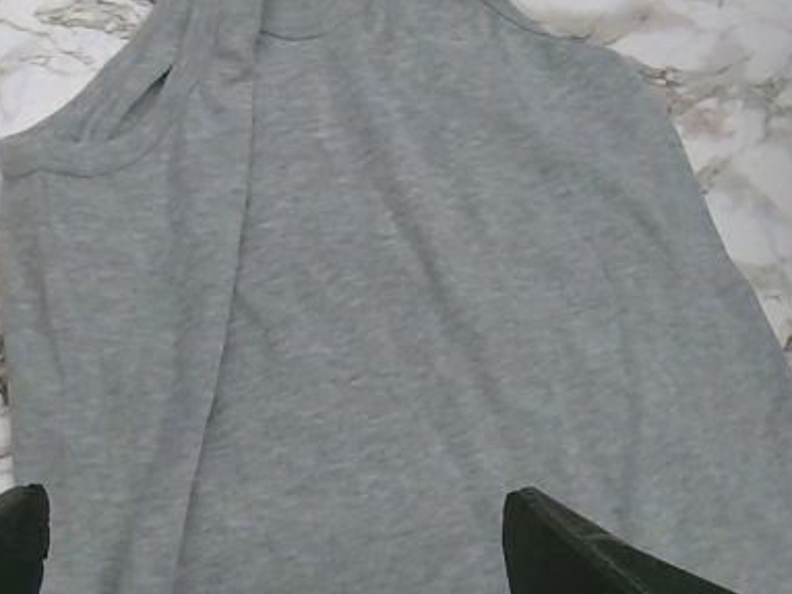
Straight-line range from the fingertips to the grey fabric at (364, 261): 9.8 inches.
